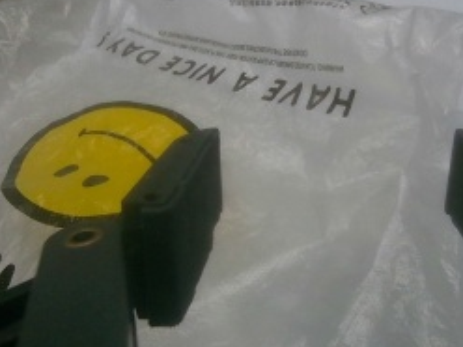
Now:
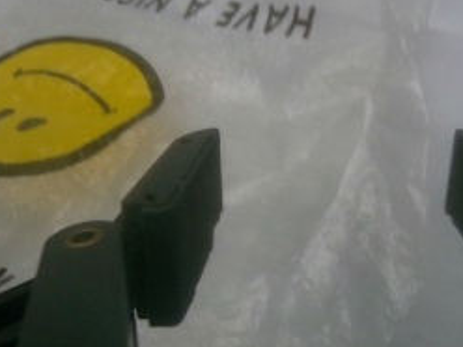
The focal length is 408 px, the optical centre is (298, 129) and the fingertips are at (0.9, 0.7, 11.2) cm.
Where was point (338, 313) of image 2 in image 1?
out of view
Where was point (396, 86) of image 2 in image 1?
[429, 166]
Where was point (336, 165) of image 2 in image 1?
[374, 236]
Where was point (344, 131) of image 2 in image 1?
[380, 204]
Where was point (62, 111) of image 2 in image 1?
[121, 170]
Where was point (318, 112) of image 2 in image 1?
[356, 185]
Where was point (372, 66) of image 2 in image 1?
[407, 146]
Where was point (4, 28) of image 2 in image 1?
[72, 92]
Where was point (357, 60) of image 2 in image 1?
[393, 140]
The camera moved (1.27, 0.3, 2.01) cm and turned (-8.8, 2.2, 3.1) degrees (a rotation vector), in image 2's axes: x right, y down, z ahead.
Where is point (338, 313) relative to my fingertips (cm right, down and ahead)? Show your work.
Same point in image 1: out of view, so can't triangulate
Depth ~ 14.0 cm
Right of the camera = (x - centre x) * depth / focal length = (338 - 298) * 14.0 / 408 = 1.4 cm
Down from the camera = (y - centre y) * depth / focal length = (313 - 129) * 14.0 / 408 = 6.3 cm
From the fingertips = (right, down, depth) - fingertips = (1.4, 6.3, 14.0) - (0.9, 0.7, 11.2) = (0.5, 5.6, 2.8) cm
Would closing now pinch that exact spot? no
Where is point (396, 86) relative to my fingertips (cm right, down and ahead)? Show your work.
Same point in image 1: (429, 166)
Lens distortion: small
With the camera's turn undone = (429, 166) rotated by (8.8, -2.2, -3.1) degrees = (412, 97)
Shift in x = 412 - 396 = 16 px
Pixels from centre = 412 - 298 = 114 px
Depth = (focal length * move right - pixels from centre * move ahead) / shift = (408 * 1.27 - 114 * 2.01) / 16 = (518.16 - 229.14) / 16 = 289.02 / 16 = 18.1 cm
Right of the camera = (x - centre x) * depth / focal length = (396 - 298) * 18.1 / 408 = 4.3 cm
Down from the camera = (y - centre y) * depth / focal length = (86 - 129) * 18.1 / 408 = -1.9 cm
From the fingertips = (right, down, depth) - fingertips = (4.3, -1.9, 18.1) - (0.9, 0.7, 11.2) = (3.4, -2.6, 6.9) cm
Would closing now pinch that exact spot? no
